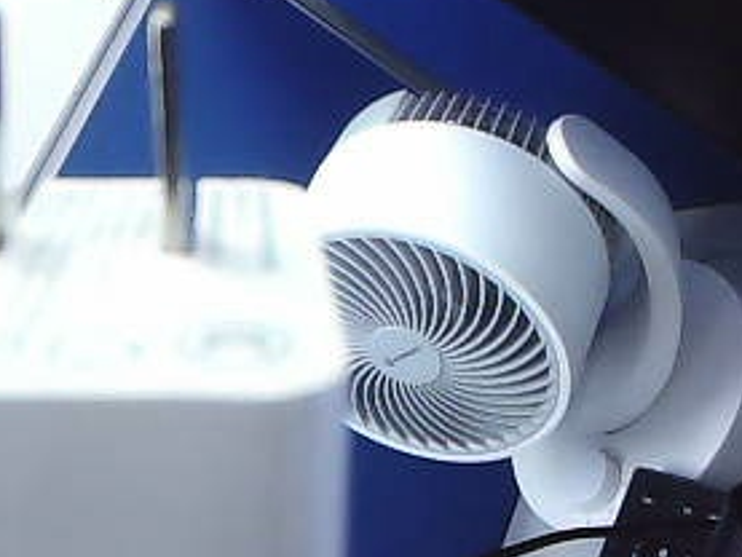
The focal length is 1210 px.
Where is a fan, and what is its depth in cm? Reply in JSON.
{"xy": [531, 325], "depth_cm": 67.8}
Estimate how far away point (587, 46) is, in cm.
52.4
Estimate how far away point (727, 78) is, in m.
0.501
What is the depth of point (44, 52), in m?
1.985
